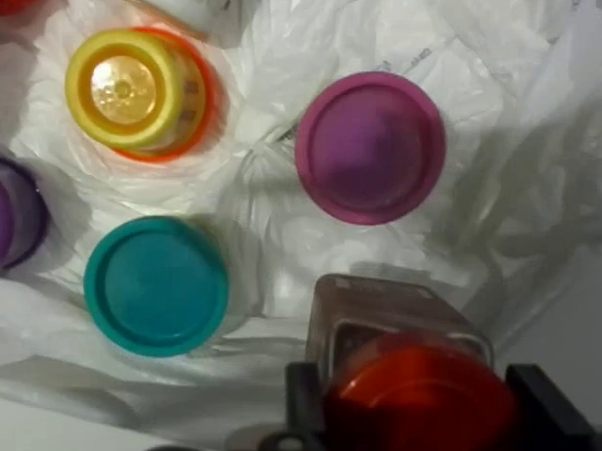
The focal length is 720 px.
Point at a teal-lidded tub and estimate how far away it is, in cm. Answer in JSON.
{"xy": [157, 288], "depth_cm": 25.5}
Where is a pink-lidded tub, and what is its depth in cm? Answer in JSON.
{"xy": [370, 148], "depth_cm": 24.6}
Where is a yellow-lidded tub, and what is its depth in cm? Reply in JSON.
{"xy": [124, 89], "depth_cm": 23.5}
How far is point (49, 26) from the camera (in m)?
0.274
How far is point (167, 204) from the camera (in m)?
0.295
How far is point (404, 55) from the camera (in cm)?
28.1
